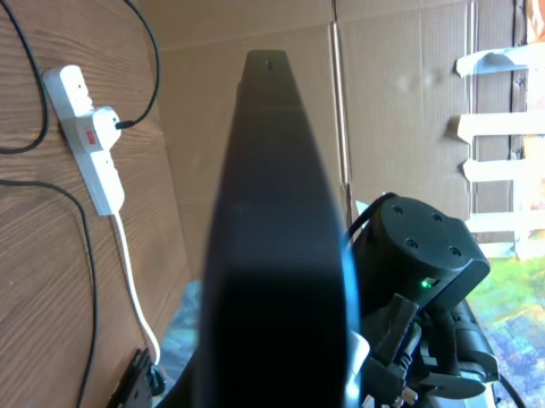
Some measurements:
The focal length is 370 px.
Quick check: how far is the point at (x=39, y=308) from the point at (x=110, y=104) in mm?

371

hey which is further back, the point at (x=110, y=104) or the point at (x=39, y=308)

point at (x=110, y=104)

distance camera the point at (x=85, y=329)
(in mm)

443

What's the distance to the point at (x=539, y=261) from the camera position in mm?

1019

So is the point at (x=510, y=27) further from the camera than 600 mm, would you say? Write 1 for yes and 0 for no.

1

Estimate depth: the point at (x=18, y=84). (in mm)

371

camera to the point at (x=168, y=244) distance pls
(in mm)

827

